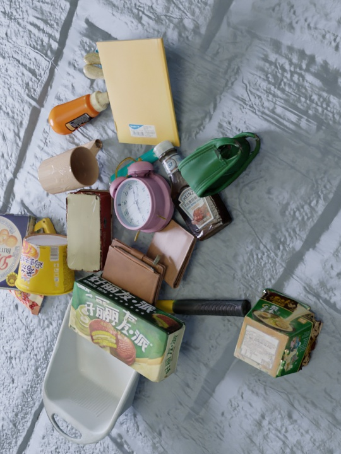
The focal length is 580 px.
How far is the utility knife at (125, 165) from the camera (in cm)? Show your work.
Edge pixels: (110, 177), (155, 155)
Physical size across the view ≈ 10.1 cm
Apparent size = √((155 − 110)² + (177 − 155)²) = 50 px
Distance from the camera = focal length × physical size / apparent size = 580 × 10.1 / 50 = 117.2 cm
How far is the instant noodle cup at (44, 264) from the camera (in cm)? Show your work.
Edge pixels: (44, 233), (44, 295)
Physical size across the view ≈ 13.8 cm
Apparent size = 295 − 233 = 62 px
Distance from the camera = focal length × physical size / apparent size = 580 × 13.8 / 62 = 129.1 cm
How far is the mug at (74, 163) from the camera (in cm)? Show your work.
Edge pixels: (38, 171), (101, 147)
Physical size across the view ≈ 14.4 cm
Apparent size = √((101 − 38)² + (171 − 147)²) = 67 px
Distance from the camera = focal length × physical size / apparent size = 580 × 14.4 / 67 = 124.7 cm
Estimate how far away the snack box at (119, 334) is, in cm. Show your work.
Edge pixels: (71, 297), (178, 356)
Physical size across the view ≈ 24.0 cm
Apparent size = √((178 − 71)² + (356 − 297)²) = 122 px
Distance from the camera = focal length × physical size / apparent size = 580 × 24.0 / 122 = 114.1 cm
